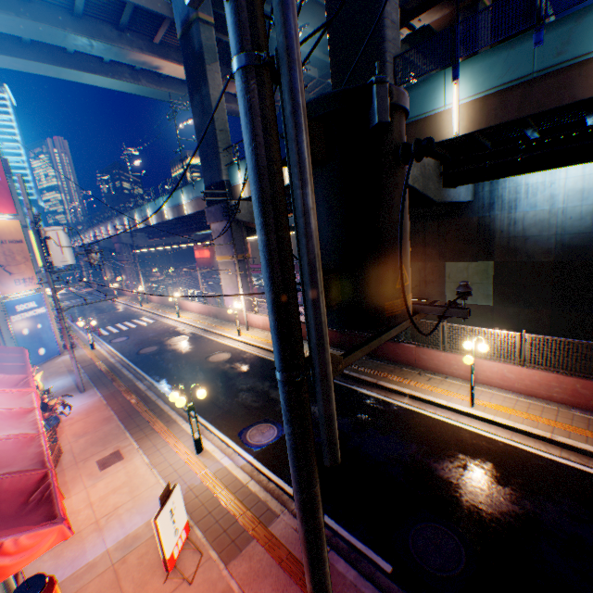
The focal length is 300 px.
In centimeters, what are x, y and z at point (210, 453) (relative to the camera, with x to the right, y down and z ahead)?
(-266, 487, 919)

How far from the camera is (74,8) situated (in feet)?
73.6

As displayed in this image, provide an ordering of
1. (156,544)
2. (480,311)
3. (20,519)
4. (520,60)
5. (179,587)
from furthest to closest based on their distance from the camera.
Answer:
(480,311) → (520,60) → (156,544) → (179,587) → (20,519)

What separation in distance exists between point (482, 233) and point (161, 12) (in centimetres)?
2994

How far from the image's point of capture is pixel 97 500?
7.93 m

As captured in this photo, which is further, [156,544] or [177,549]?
[156,544]

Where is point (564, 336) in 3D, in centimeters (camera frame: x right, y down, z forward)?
(1610, 242, 1780)

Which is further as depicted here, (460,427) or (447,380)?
(447,380)

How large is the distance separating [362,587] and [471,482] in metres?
3.83

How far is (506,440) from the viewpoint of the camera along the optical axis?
859 centimetres

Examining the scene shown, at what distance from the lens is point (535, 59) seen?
9.77 m

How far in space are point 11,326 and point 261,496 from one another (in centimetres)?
1877

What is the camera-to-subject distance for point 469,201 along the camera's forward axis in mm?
19156

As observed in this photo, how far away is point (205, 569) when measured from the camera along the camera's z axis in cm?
595

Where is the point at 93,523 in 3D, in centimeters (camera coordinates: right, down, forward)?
(-499, 556, 728)

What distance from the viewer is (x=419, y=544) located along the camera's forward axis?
20.1 ft

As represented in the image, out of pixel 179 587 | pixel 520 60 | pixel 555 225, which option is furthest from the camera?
pixel 555 225

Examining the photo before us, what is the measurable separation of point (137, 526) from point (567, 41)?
18.2 metres

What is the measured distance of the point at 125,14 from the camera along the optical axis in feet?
76.2

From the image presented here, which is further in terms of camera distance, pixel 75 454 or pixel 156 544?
pixel 75 454

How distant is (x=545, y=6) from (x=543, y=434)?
1299 centimetres

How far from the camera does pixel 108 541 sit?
676 cm

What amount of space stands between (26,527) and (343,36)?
18.4 metres
